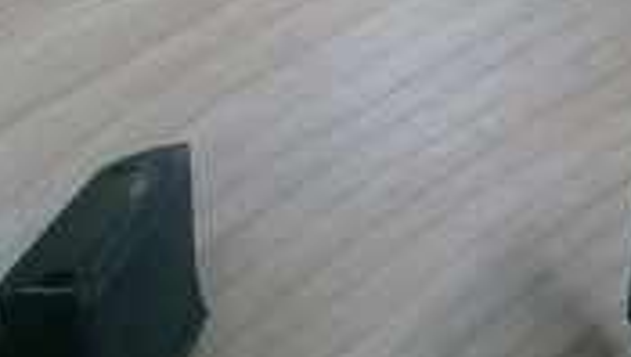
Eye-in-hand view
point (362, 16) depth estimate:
13 centimetres
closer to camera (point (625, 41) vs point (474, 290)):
Point (474, 290)
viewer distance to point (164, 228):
8 centimetres
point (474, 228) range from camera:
12 centimetres
